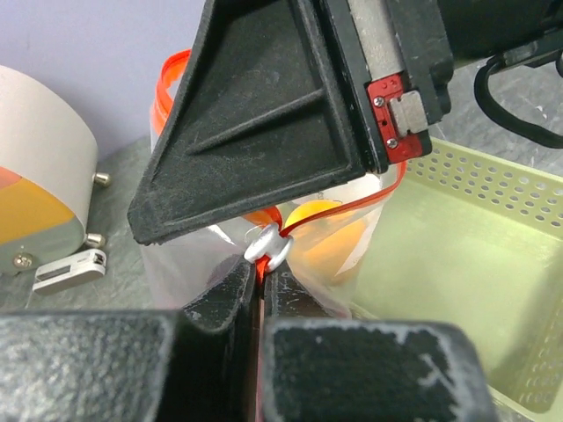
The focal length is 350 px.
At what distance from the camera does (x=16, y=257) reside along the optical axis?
47.1 centimetres

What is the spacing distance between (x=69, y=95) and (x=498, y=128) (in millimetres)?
632

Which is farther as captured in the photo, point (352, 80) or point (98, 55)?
point (98, 55)

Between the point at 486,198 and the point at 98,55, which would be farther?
the point at 98,55

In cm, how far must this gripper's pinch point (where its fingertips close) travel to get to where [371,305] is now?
26.6

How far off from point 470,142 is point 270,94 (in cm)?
44.3

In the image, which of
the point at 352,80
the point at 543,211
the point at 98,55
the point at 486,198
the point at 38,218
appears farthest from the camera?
the point at 98,55

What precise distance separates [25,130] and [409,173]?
18.57 inches

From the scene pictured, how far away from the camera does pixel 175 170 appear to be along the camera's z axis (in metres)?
0.111

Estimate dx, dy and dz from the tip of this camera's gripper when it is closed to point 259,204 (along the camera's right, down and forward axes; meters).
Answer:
(-0.008, -0.021, -0.046)

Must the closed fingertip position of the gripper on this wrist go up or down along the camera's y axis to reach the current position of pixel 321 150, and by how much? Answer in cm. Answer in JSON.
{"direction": "up", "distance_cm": 3.7}

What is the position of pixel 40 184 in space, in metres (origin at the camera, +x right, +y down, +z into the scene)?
(-0.277, -0.034, 0.393)

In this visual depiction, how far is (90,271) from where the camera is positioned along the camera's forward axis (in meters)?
0.479

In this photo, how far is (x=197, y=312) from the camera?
3.16 inches

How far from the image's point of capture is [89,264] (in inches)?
18.97

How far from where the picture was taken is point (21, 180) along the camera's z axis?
378mm

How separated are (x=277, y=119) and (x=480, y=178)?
35.1 centimetres

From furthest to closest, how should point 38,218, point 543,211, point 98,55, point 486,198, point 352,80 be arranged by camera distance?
1. point 98,55
2. point 38,218
3. point 486,198
4. point 543,211
5. point 352,80

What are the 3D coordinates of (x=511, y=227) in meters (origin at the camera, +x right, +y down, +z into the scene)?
(0.261, 0.016, 0.385)

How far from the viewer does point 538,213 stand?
36.0 cm

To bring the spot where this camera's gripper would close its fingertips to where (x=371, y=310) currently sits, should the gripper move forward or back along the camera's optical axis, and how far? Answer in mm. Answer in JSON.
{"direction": "forward", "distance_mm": 229}

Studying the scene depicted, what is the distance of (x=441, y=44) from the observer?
0.075 metres

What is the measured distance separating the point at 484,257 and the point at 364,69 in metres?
0.369

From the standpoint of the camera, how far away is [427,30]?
2.96 inches

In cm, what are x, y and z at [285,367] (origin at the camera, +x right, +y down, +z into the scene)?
(0.0, 1.4, 3.1)

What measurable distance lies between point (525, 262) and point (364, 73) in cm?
38.1
